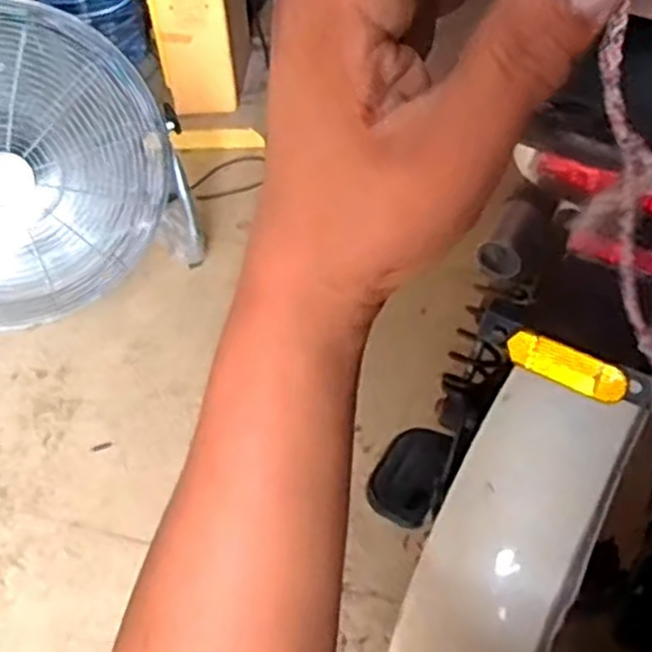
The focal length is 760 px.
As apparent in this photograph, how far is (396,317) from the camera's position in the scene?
1.209 m

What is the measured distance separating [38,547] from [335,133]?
956mm

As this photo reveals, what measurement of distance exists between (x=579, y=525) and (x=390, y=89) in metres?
0.435

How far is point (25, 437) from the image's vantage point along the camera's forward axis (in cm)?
113.7

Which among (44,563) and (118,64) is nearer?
(44,563)

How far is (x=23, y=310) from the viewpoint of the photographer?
1.230 m

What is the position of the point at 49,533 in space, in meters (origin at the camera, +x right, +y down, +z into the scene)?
(-0.367, 0.272, 1.027)

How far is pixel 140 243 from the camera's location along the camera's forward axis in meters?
1.238

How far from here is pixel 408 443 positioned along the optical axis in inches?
31.19

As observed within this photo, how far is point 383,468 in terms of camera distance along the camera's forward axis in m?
0.779

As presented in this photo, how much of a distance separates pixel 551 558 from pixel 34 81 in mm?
943

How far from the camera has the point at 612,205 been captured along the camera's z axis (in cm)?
21.5

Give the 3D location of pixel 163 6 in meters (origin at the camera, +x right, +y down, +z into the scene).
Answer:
(-0.327, -0.647, 1.487)

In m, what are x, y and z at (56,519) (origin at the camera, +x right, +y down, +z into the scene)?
(-0.364, 0.258, 1.046)

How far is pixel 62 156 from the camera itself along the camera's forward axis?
44.13 inches

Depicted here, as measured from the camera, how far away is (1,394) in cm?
118.7

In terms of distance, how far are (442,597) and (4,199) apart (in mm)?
848

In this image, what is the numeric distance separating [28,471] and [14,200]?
39.0cm

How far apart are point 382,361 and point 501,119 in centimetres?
100.1
